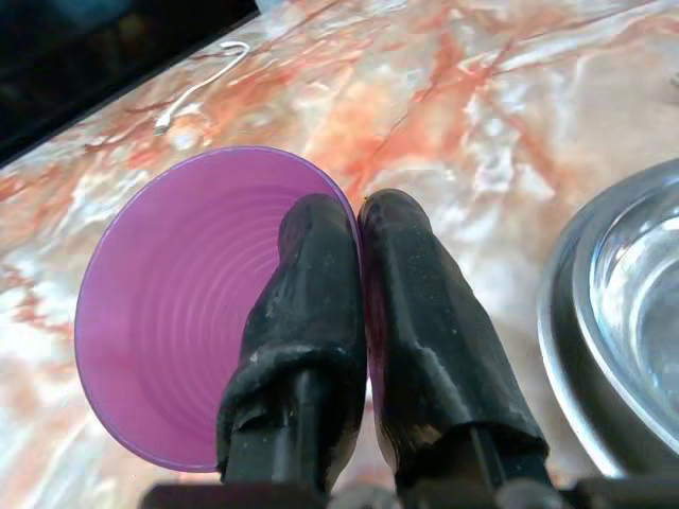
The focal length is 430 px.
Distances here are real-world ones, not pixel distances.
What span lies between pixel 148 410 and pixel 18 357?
28.6cm

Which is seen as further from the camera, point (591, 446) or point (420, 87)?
point (420, 87)

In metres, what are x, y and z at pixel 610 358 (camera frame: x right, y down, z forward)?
(0.094, 0.038, 0.141)

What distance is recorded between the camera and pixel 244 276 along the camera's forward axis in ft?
0.468

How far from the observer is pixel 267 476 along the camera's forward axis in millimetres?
59

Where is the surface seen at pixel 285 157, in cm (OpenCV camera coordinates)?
(-1.3, -2.5, 11.7)

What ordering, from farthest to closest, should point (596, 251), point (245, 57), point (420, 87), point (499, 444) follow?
point (245, 57) → point (420, 87) → point (596, 251) → point (499, 444)

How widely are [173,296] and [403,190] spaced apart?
0.206 metres

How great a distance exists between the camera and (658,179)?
0.180 metres

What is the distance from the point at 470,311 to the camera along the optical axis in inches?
2.56

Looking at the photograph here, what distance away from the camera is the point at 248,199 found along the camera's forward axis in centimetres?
13.2

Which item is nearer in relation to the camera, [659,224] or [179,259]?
[179,259]

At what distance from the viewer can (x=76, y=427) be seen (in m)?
0.259

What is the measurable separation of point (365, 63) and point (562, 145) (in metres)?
0.259

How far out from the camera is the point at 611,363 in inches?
5.52

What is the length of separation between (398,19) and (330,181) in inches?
19.35

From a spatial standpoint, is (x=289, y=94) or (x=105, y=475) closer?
(x=105, y=475)

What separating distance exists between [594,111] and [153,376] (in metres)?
0.317

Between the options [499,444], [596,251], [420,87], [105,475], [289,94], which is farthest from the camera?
[289,94]

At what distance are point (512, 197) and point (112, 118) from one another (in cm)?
59.8

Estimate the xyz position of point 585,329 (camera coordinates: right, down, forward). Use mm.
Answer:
(89, 29, 147)

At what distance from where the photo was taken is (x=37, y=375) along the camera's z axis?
0.987 ft

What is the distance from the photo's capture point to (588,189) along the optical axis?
246 millimetres
